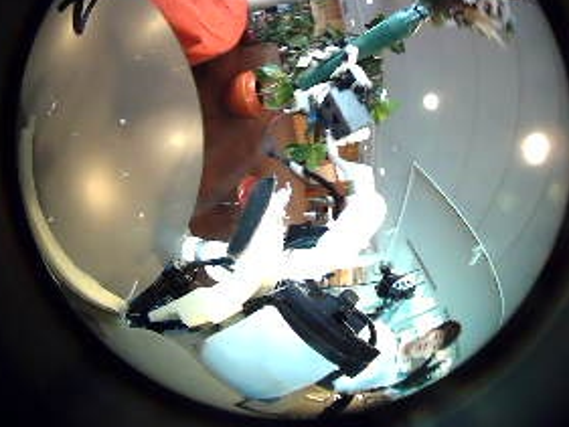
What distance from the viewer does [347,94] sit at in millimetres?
147

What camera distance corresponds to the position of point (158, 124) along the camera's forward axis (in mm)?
341

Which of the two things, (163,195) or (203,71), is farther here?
(203,71)

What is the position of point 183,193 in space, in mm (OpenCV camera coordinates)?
(-351, -39, 495)

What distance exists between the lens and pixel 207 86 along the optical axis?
1.24 metres

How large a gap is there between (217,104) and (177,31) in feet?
4.37

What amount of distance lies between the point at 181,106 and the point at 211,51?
40.20 inches

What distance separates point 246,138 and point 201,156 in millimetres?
1993

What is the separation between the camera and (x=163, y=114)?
341 mm

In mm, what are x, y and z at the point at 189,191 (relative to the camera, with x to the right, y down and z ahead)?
(-344, -51, 521)

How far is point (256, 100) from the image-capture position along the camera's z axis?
4.813 feet

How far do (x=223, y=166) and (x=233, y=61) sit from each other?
5.665ft

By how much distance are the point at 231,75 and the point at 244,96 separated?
2.514ft

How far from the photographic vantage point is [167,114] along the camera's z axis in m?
0.35

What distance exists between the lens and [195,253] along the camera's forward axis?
0.50 metres

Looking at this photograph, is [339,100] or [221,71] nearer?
[339,100]

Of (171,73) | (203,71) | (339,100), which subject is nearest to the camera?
(339,100)

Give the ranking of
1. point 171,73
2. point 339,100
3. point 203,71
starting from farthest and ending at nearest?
point 203,71 → point 171,73 → point 339,100

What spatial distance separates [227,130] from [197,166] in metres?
1.59

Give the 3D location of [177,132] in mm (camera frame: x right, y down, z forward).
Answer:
(-380, -232, 416)

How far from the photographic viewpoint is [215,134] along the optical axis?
1.58 m

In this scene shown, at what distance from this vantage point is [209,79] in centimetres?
122.8

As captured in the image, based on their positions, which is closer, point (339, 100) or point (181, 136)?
point (339, 100)
